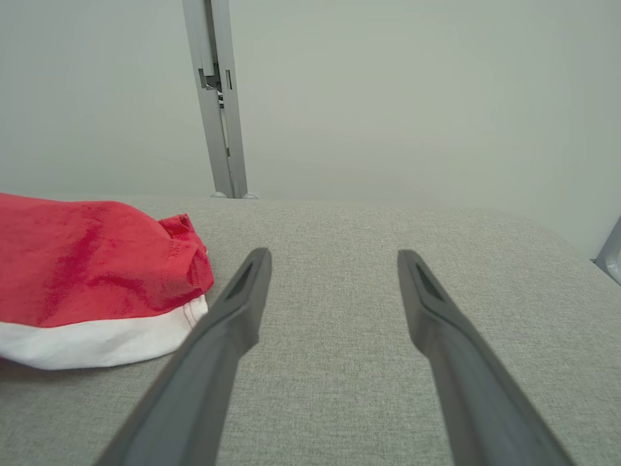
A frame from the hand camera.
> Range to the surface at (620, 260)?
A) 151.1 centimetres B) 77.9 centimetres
B
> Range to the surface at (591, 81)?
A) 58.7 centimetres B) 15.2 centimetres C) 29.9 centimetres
A
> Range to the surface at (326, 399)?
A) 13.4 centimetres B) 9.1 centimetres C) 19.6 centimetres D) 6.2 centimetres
C
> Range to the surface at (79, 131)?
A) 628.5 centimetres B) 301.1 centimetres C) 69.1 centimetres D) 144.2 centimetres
C
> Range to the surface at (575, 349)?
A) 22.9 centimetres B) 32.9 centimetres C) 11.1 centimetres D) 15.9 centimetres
A
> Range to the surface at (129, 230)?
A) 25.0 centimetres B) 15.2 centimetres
A
